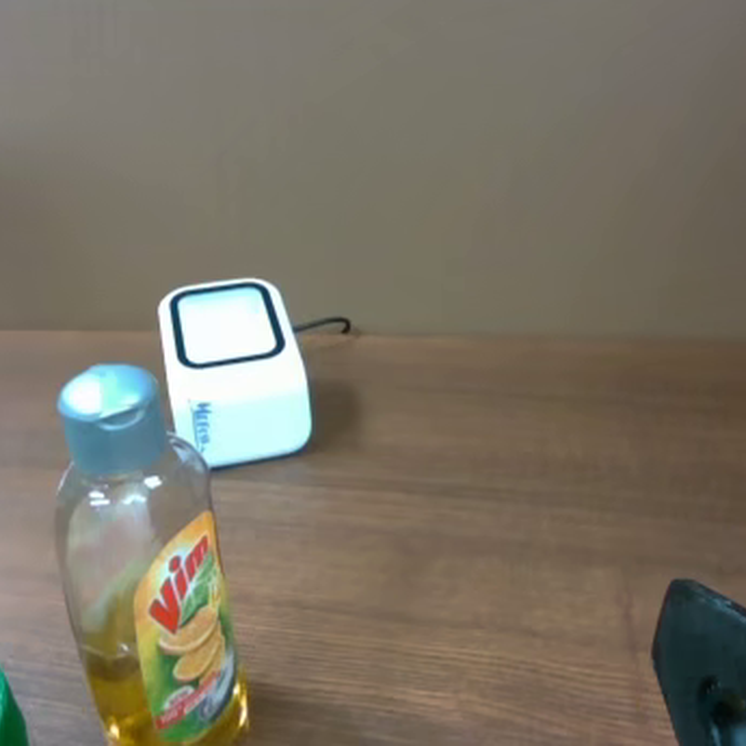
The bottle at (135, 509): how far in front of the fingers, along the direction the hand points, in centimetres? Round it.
11 centimetres

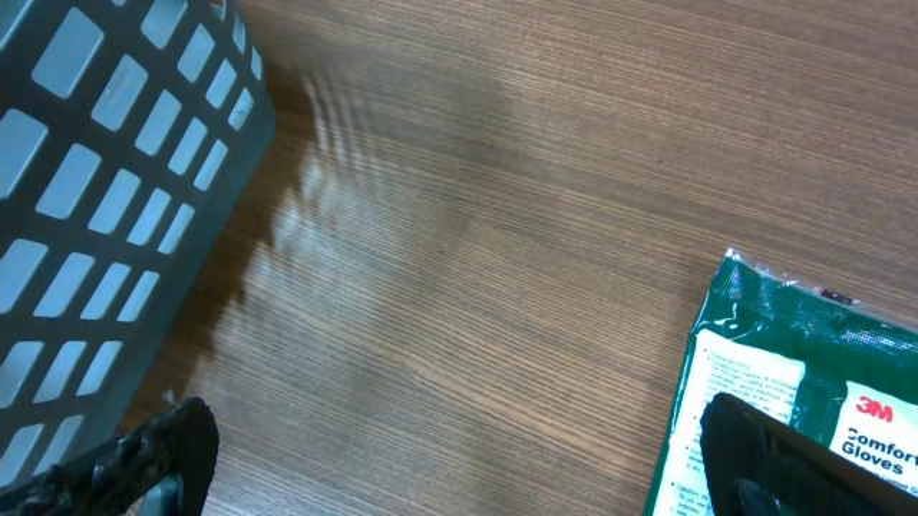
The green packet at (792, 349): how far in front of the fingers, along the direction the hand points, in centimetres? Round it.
12 centimetres

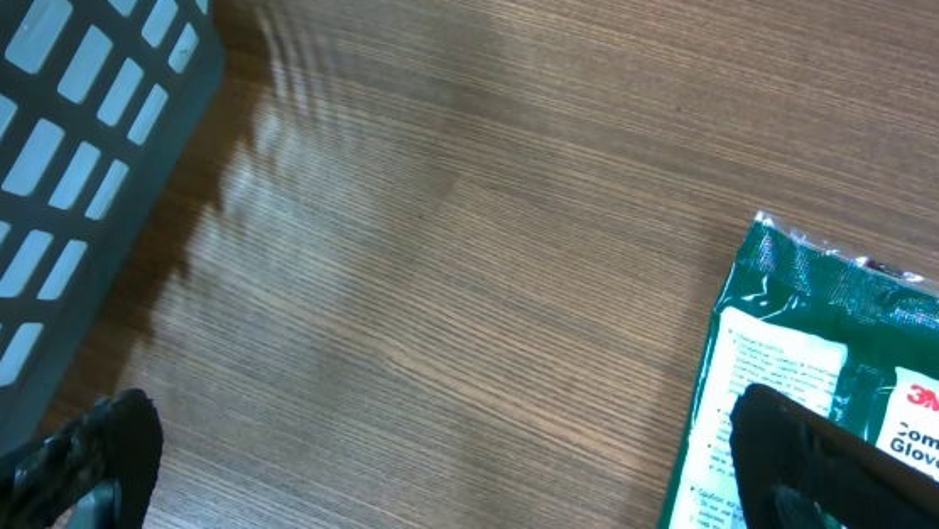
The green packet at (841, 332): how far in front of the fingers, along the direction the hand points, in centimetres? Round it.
12 centimetres

